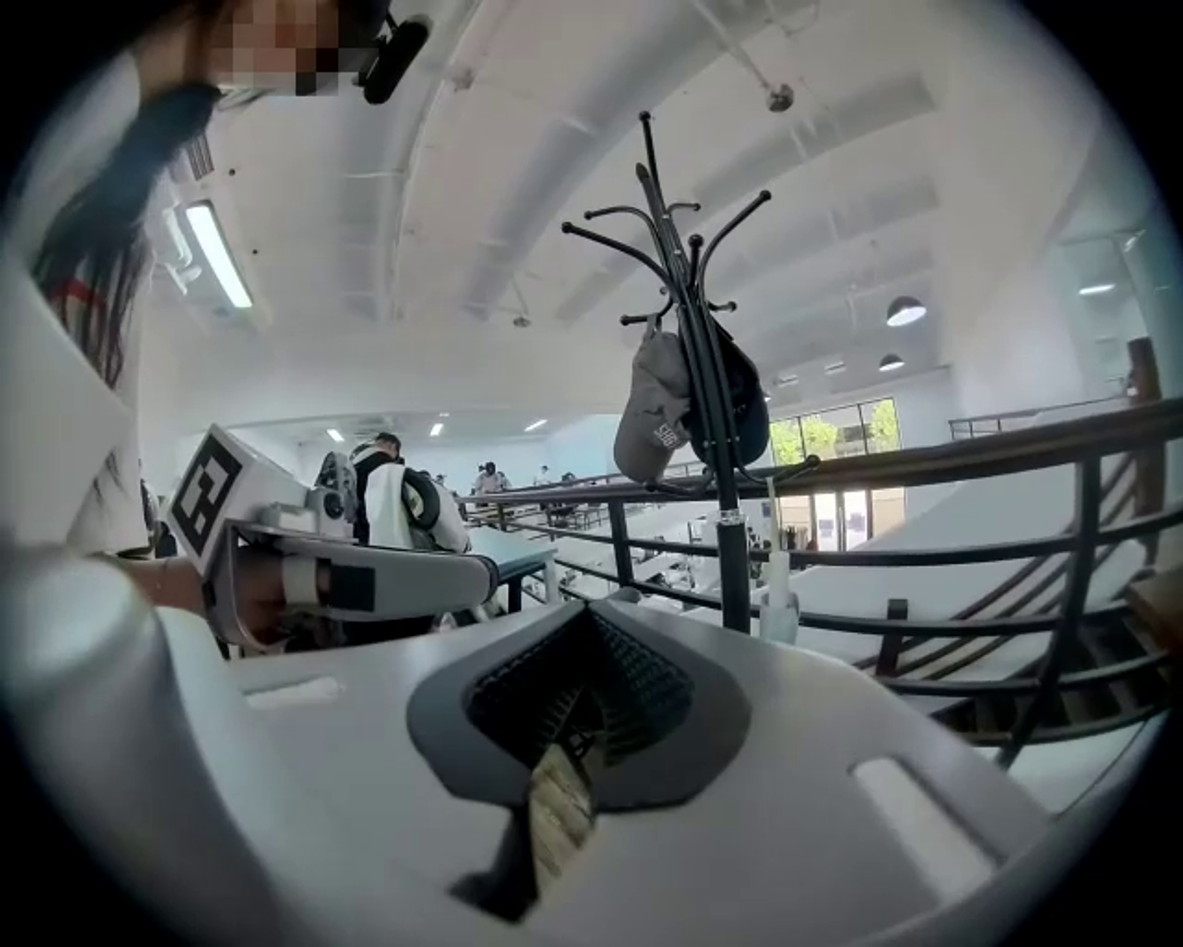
**Question:** What would a ruler say the grey cap located at (x=651, y=431) is, lengthwise?
**Answer:** Approx. 0.267 meters

**Question:** How wide is the grey cap located at (x=651, y=431), so I know how far to open the claw?
**Answer:** Approx. 0.100 meters

